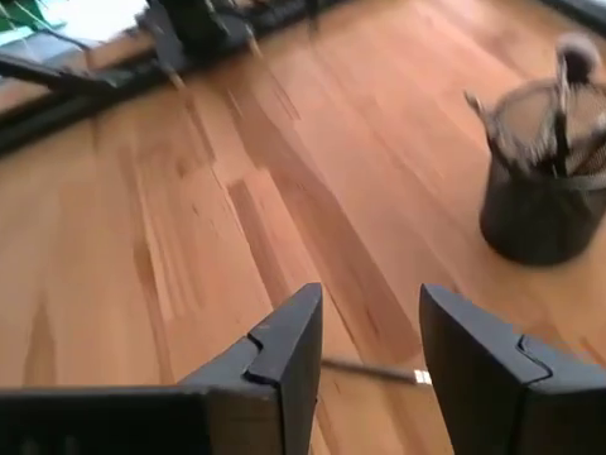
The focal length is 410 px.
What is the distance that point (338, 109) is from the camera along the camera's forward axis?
432mm

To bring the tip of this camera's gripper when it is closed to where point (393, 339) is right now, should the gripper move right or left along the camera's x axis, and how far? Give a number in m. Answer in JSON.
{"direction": "right", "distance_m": 0.044}

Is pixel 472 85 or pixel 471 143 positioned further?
pixel 472 85

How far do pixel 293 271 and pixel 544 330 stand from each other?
0.616ft

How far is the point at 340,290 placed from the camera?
12.46 inches

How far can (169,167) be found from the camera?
452 mm

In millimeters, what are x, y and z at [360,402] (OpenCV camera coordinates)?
(38, 115, 267)

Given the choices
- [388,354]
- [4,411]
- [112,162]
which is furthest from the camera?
[112,162]

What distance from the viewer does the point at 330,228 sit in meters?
0.351

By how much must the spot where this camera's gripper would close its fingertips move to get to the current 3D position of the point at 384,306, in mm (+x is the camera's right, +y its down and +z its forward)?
(40, 39, 192)

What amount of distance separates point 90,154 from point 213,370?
0.509 metres

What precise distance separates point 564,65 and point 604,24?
0.766ft

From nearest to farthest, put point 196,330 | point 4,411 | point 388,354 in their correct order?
point 4,411
point 388,354
point 196,330

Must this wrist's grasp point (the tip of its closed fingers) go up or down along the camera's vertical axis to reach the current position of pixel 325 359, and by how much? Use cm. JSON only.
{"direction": "down", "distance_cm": 7.4}

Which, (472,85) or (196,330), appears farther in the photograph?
(472,85)

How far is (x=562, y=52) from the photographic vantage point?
0.776 ft

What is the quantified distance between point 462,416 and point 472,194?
0.284m

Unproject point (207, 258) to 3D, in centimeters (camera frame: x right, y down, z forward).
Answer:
(-8.2, 2.7, 36.9)

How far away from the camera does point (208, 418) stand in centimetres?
3.6

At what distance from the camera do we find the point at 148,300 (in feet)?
1.187

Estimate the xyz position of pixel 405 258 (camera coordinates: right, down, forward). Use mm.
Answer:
(81, 24, 316)

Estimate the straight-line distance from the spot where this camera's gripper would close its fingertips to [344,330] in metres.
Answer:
0.198

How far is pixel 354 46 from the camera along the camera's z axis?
488mm

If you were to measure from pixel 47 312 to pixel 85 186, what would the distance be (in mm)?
150

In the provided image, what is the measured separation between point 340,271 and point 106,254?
9.01 inches

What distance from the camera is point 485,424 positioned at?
0.222 ft

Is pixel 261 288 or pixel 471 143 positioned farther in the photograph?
pixel 471 143
